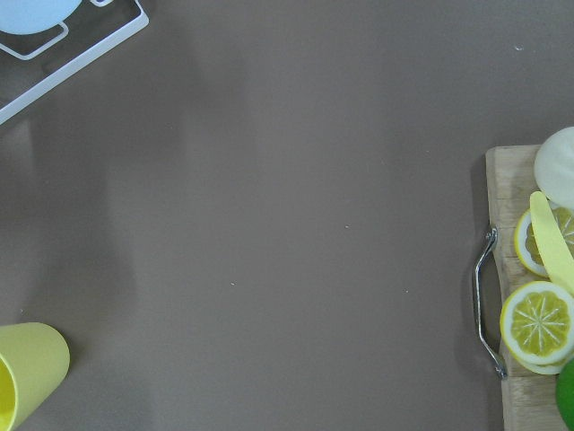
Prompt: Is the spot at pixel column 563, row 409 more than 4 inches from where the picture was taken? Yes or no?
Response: Yes.

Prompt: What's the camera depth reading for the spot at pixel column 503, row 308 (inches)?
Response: 11.7 inches.

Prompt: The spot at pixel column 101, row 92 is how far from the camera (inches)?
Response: 13.1 inches.

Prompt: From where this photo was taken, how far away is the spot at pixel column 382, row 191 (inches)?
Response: 13.0 inches.

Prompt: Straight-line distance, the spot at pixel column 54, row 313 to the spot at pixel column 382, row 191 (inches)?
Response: 10.9 inches.

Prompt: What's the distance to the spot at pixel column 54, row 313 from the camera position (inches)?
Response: 12.9 inches.

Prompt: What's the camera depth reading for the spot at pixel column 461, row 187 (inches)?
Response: 13.0 inches.

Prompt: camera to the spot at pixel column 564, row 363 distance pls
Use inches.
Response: 11.6 inches.

